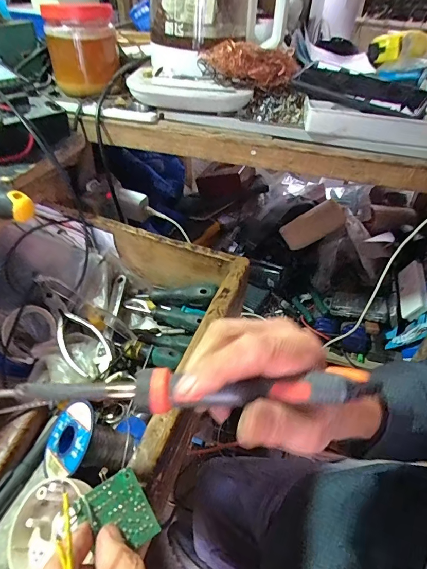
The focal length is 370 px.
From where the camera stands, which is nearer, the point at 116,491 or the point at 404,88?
the point at 116,491

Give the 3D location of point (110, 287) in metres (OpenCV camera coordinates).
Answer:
(-0.133, 0.004, 0.473)

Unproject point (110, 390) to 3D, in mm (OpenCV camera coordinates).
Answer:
(-61, 63, 219)

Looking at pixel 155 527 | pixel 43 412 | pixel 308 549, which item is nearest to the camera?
pixel 155 527

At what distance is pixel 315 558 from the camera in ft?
1.243

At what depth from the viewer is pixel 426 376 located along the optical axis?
315mm

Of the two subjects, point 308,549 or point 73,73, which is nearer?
point 308,549

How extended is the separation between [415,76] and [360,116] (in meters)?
0.180

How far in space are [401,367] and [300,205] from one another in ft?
1.847

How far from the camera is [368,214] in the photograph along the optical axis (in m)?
0.798

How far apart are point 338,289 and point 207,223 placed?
0.333 metres

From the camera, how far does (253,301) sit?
0.744 metres

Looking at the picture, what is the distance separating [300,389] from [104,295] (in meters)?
0.313

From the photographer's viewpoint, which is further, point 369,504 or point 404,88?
point 404,88

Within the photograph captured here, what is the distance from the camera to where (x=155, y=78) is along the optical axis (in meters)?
0.479

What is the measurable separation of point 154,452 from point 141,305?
24.5 centimetres

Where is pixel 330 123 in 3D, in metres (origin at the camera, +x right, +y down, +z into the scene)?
(0.135, -0.186, 0.424)

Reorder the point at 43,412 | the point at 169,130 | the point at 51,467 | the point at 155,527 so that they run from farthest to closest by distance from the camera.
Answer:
the point at 169,130 > the point at 43,412 > the point at 51,467 > the point at 155,527

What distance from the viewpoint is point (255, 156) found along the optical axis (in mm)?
455

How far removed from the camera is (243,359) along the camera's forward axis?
7.85 inches

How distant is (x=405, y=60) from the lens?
50.3cm

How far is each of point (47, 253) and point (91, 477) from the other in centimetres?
27.6

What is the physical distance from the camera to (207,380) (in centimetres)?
19.7
